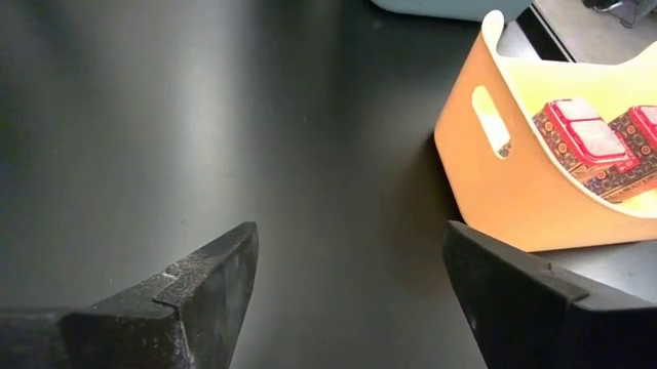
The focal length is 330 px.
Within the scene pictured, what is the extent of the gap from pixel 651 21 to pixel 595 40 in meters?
0.726

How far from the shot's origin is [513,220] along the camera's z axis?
23.9 centimetres

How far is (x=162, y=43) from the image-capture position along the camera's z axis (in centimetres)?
33.2

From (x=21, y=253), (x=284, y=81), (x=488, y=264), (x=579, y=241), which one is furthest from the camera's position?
(x=284, y=81)

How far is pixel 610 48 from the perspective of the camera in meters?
2.068

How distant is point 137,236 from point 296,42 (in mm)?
260

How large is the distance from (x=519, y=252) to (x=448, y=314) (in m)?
0.194

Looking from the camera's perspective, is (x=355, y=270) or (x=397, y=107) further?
(x=397, y=107)

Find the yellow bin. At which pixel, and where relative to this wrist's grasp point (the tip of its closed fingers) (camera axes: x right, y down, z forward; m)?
[513, 195], offset (0.118, -0.009, 0.118)

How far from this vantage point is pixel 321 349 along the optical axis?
0.222 metres

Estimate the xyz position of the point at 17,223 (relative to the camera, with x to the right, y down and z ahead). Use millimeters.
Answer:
(-209, 29, 223)

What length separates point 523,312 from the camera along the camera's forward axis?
7.0cm

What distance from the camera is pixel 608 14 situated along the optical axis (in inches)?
90.72

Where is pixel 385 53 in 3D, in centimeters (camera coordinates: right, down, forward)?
(7.1, -15.3, 39.5)

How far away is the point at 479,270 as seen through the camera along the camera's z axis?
0.085 metres

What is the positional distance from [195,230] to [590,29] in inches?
111.20

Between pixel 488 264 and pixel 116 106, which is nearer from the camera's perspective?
pixel 488 264

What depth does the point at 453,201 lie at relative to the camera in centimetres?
30.5
